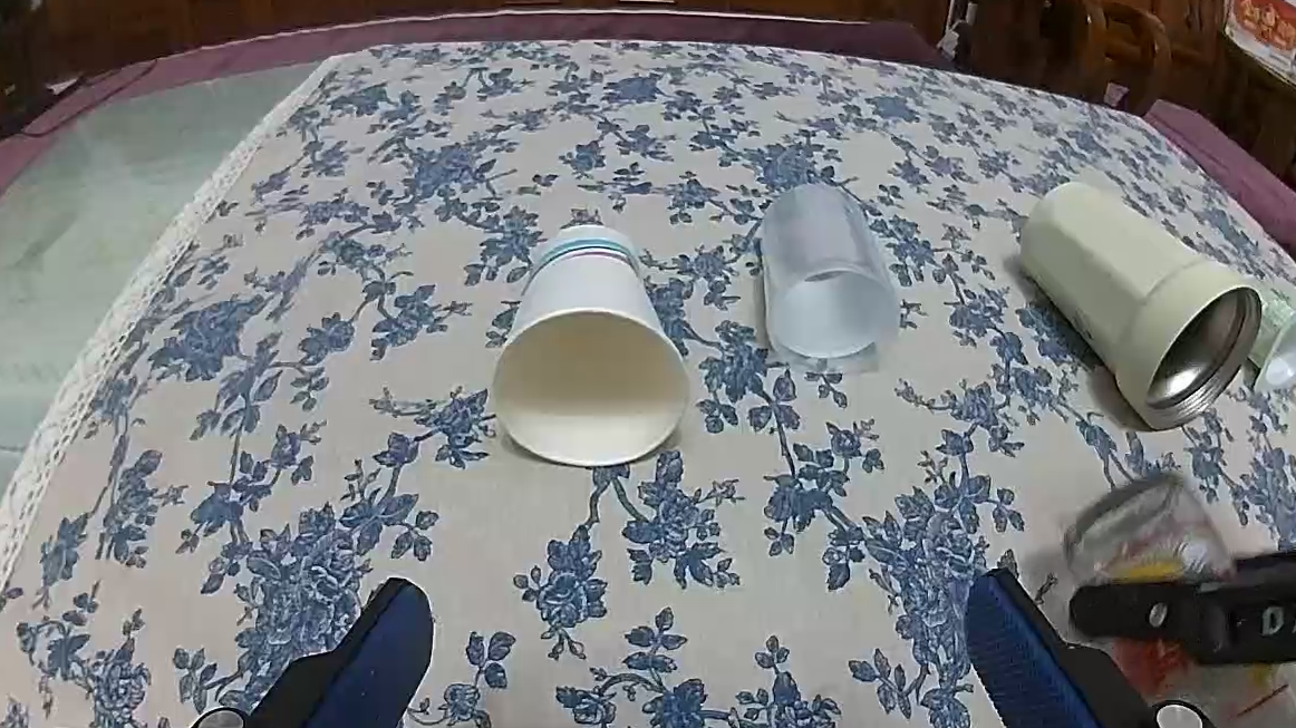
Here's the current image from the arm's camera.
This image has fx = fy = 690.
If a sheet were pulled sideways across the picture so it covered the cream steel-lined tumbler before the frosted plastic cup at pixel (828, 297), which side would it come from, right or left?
Right.
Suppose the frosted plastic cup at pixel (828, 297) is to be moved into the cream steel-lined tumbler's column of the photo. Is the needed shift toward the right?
Yes.
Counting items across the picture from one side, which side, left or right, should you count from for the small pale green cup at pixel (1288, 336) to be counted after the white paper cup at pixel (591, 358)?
Left.
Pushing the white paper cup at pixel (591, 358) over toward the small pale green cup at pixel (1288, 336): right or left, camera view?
Right.
